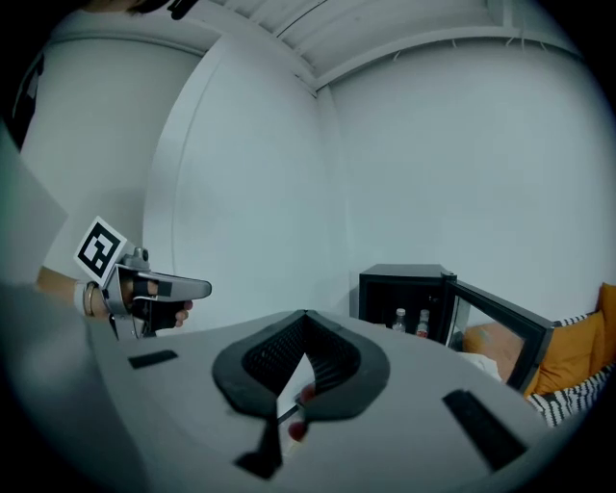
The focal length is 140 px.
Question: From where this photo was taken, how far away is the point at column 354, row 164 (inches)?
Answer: Close to 37.6 in.

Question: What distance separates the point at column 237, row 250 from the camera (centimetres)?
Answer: Around 54.2 cm.

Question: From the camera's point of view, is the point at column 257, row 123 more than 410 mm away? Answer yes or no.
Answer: Yes

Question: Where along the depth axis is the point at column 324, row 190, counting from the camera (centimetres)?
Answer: Depth: 105.8 cm.

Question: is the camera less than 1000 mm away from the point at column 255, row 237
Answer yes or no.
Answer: Yes

